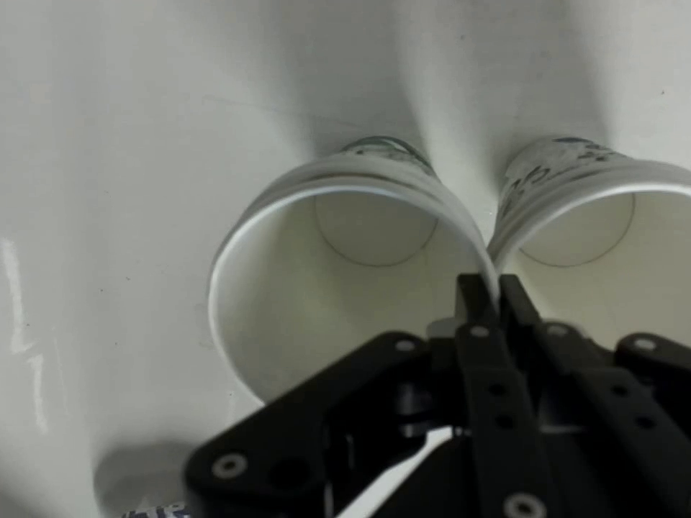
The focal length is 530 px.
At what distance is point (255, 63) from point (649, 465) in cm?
26.3

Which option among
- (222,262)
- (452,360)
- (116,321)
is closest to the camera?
(452,360)

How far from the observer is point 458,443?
3.61 inches

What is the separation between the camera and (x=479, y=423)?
8.6 centimetres

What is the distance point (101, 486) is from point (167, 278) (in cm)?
20.7

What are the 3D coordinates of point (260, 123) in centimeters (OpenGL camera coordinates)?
(-4.6, 7.4, -29.2)

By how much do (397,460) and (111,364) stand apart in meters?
0.316

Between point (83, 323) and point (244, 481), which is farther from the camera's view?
point (83, 323)

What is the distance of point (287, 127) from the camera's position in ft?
0.953

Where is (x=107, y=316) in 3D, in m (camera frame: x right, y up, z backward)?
(-0.157, -0.038, -0.365)

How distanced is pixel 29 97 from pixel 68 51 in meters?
0.038

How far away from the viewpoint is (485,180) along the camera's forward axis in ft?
0.917

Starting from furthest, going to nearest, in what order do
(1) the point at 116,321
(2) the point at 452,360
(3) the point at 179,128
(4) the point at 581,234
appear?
(1) the point at 116,321
(3) the point at 179,128
(4) the point at 581,234
(2) the point at 452,360

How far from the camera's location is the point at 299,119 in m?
0.288

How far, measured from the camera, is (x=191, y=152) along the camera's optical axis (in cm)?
30.7

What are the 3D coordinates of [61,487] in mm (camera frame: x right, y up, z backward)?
(-227, -184, -445)

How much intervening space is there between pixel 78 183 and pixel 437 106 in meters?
0.217

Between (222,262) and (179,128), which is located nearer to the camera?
(222,262)

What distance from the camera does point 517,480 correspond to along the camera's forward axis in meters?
0.071

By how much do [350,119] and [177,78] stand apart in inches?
3.77

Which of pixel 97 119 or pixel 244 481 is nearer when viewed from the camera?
pixel 244 481

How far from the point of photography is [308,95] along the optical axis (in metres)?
0.282

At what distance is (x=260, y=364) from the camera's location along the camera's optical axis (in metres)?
0.188
